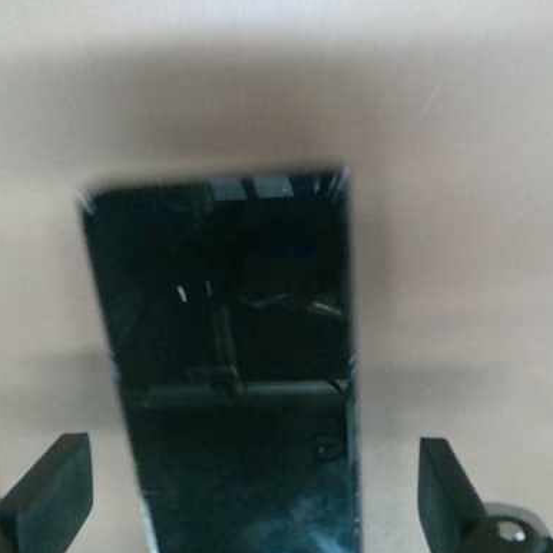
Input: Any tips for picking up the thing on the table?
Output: Grip gently by the side edges
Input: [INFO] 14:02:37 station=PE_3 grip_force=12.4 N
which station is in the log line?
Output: PE_3
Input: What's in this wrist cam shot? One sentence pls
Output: A dark, glossy phone-like slab lies on a pale, brushed-looking surface, with the gripper's dark fingers at the bottom left and right edges.
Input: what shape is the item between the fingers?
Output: Flat rectangle
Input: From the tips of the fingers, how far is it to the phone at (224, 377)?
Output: 29 mm
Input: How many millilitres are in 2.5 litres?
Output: 2.5 litres is 2500 millilitres.
